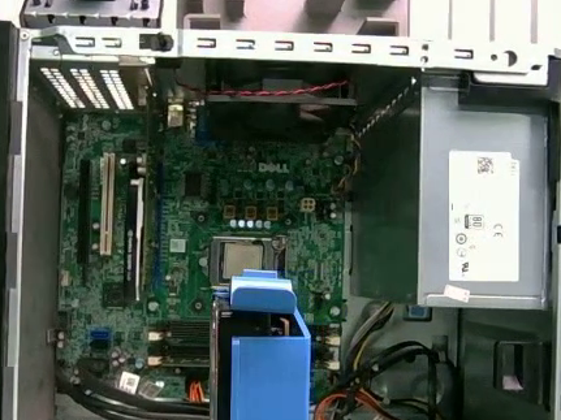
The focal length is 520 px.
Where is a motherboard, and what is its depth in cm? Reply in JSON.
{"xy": [172, 210], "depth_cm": 44.2}
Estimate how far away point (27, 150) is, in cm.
35.7
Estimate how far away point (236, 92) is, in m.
0.302
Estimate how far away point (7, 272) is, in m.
0.289
